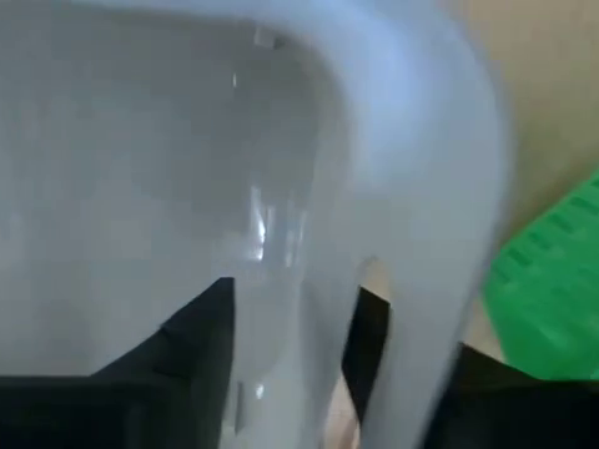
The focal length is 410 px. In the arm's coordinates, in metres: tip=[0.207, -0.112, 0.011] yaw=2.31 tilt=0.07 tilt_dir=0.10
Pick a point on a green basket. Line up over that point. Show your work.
Green basket: pixel (568, 282)
Going straight down, the gripper lands at: (288, 259)
Gap right in the image ≈ 0.065 m
Gap up in the image ≈ 0.011 m, after correcting for the viewing angle (in raw pixels, the point is below the landing spot)
Image right, in the arm's axes = (cos(yaw), sin(yaw)) = (cos(2.31), sin(2.31)) = (-0.674, 0.739)
Image up, in the arm's axes = (-sin(yaw), cos(yaw)) = (-0.739, -0.674)
Move = gap right × image right + gap up × image up = 0.065 × (-0.674, 0.739) + 0.011 × (-0.739, -0.674) = (-0.052, 0.041) m
Goal = tip + move = (0.207, -0.112) + (-0.052, 0.041) = (0.155, -0.071) m
Length of the move = √((-0.052)² + 0.041²) = 0.066 m
Lined up already (within 0.02 m)? 0.066 ≥ 0.02, so no
